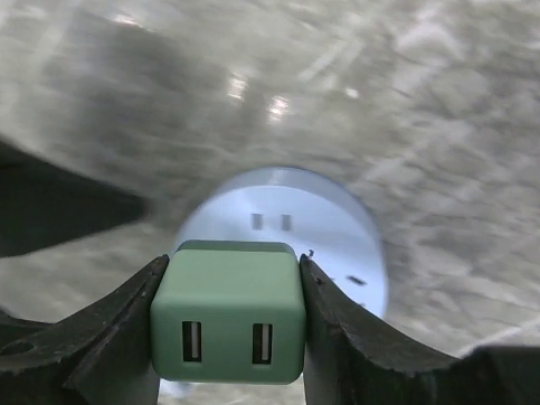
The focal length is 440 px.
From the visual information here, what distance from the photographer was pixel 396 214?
0.21 meters

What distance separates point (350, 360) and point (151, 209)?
0.623 feet

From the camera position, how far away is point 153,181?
234mm

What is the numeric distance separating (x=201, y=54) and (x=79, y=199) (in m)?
0.09

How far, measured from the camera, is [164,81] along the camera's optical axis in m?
0.21

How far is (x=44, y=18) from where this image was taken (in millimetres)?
212

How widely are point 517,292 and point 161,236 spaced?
18.3 centimetres

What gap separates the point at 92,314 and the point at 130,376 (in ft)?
0.05

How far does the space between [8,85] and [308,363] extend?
0.722 feet

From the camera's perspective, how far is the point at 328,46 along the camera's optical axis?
0.609 feet

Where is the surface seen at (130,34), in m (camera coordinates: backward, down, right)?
(-0.204, -0.079, -0.066)

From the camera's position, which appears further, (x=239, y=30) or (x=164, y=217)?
(x=164, y=217)

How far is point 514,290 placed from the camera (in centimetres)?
20.8

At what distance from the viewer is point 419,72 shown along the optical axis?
0.595 feet

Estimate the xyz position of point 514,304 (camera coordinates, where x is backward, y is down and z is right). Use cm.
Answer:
(-21.1, 4.9, 11.6)

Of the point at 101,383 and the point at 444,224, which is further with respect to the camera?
the point at 444,224

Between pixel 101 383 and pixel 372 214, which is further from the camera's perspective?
pixel 372 214

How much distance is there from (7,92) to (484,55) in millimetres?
235

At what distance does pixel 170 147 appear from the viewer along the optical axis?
0.731ft

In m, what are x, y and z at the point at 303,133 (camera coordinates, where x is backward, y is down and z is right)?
(-0.203, -0.031, 0.015)

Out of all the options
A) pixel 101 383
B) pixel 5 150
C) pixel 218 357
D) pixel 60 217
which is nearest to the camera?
pixel 101 383

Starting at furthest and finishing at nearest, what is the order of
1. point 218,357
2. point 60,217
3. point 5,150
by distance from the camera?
point 60,217 > point 5,150 > point 218,357

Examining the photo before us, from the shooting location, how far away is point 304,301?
0.12 metres
